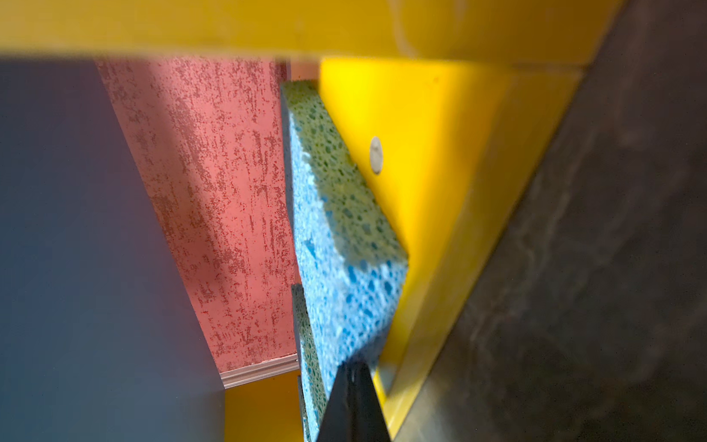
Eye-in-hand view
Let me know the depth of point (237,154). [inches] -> It's roughly 15.6 inches from the lens.
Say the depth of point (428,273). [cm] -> I'd say 6.1 centimeters.
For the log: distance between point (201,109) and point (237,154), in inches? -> Estimated: 2.7 inches.
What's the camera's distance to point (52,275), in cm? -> Around 11.9 centimeters.
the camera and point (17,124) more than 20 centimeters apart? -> no
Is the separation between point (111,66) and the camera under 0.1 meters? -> no
